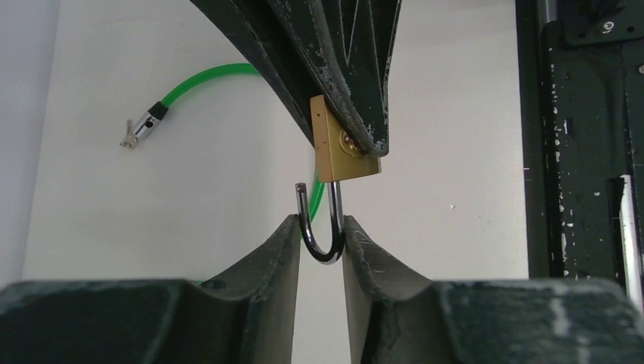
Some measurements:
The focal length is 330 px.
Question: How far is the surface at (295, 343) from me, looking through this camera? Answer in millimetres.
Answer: 378 mm

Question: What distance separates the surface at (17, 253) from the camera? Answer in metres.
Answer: 0.500 m

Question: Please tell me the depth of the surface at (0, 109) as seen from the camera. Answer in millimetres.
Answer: 483 mm

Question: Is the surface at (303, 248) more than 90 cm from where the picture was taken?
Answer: no

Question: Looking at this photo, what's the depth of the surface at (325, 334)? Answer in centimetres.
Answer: 37.1 cm

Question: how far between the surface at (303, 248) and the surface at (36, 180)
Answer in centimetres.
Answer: 46.9 cm

